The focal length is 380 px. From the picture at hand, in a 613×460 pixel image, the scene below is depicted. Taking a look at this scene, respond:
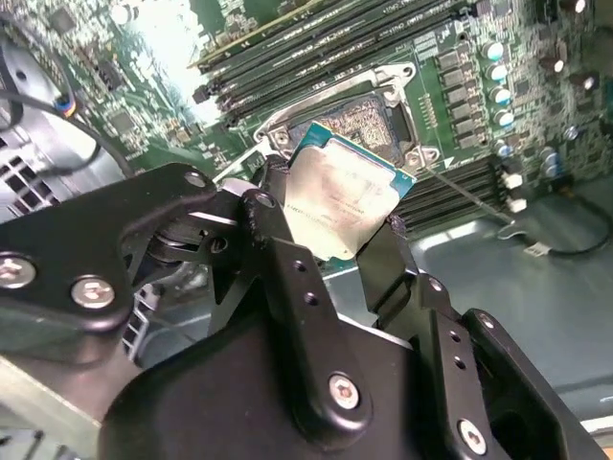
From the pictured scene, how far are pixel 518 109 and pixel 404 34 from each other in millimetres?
85

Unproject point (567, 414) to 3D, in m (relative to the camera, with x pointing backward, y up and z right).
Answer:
(-0.088, -0.044, 0.062)

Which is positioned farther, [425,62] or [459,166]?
[459,166]

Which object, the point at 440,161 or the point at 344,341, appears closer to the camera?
the point at 344,341

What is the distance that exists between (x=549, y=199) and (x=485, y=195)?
0.045m

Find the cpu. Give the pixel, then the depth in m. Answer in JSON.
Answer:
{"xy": [344, 195], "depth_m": 0.142}

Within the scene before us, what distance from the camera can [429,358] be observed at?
0.085 meters

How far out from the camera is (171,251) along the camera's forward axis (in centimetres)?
9.9

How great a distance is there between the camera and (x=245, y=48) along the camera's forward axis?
8.15 inches

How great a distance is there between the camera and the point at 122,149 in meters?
0.246

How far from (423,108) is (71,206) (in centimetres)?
20.4

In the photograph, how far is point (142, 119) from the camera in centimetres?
23.4

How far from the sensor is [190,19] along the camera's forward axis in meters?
0.201

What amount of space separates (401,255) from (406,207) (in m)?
0.141

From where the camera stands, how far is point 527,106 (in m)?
0.225

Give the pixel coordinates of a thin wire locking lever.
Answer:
(461, 190)

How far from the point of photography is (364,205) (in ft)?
0.474

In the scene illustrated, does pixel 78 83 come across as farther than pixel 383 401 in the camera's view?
Yes

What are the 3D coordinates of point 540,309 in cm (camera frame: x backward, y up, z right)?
(-20.6, -4.4, 12.9)
